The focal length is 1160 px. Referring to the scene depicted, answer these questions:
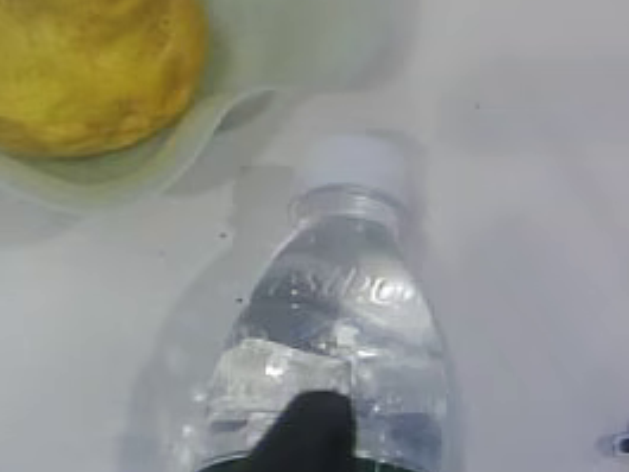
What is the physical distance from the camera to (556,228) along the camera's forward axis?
35.2 centimetres

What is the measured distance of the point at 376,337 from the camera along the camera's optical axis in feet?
0.93

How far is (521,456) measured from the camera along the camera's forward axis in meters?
0.32

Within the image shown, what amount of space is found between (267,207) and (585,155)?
10.2 centimetres

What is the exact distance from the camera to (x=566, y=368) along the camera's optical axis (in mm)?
331

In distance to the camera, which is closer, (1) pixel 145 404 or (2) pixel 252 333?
(2) pixel 252 333

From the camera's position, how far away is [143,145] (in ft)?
1.14

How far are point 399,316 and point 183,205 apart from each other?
0.292ft

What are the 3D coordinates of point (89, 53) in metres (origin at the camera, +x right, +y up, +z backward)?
(-0.057, 0.047, -0.309)

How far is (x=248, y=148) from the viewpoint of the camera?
362 millimetres

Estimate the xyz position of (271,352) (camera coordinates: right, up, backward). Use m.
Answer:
(-0.010, -0.027, -0.280)

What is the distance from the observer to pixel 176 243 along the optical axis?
0.34 m

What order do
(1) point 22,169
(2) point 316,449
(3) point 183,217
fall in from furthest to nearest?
(3) point 183,217
(1) point 22,169
(2) point 316,449

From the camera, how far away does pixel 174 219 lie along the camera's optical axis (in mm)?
349

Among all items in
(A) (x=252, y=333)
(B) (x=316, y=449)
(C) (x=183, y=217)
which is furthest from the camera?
(C) (x=183, y=217)

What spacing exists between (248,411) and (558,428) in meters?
0.10

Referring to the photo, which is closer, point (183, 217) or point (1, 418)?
point (1, 418)

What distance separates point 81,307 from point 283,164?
0.234 feet

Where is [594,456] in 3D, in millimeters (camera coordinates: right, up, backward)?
(77, -61, -319)

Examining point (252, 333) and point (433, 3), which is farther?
point (433, 3)

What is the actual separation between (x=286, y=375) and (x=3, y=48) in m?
0.11

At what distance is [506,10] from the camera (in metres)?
0.39

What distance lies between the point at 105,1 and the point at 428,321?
0.375 feet
